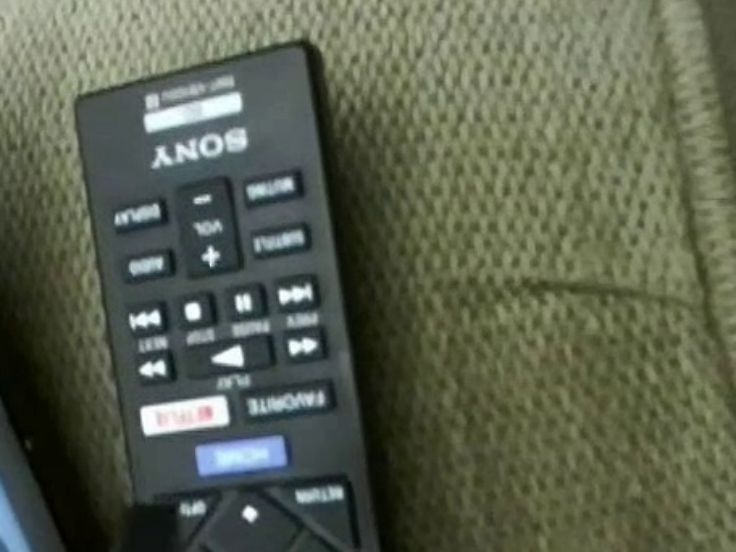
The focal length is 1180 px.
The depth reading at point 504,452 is 0.199 meters.
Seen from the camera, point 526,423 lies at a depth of 0.199 meters.
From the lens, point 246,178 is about 0.189 meters away.
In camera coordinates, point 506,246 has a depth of 0.202 meters.
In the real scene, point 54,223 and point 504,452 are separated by 0.094 meters, point to point.
